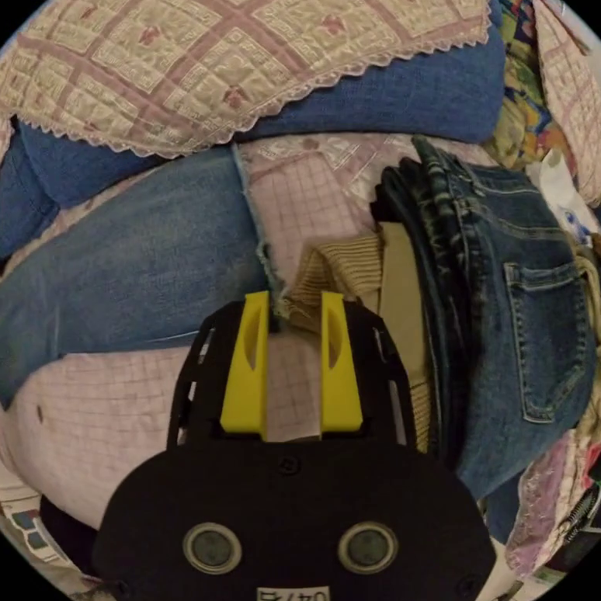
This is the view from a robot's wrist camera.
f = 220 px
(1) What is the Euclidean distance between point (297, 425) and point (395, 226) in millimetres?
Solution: 293 millimeters
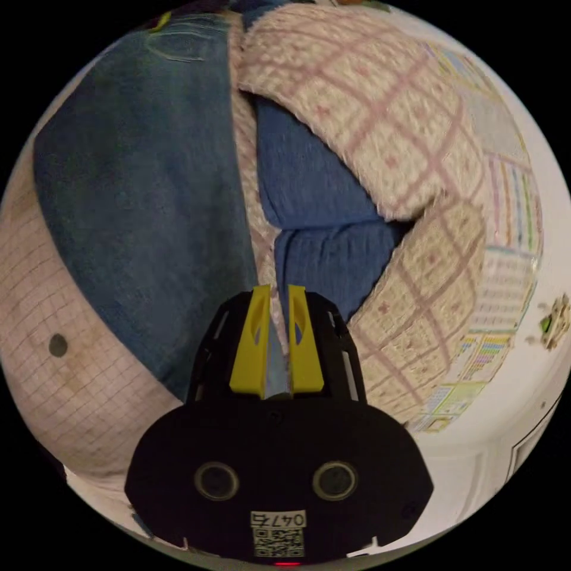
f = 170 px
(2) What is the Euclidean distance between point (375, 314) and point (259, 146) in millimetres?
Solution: 572 millimeters
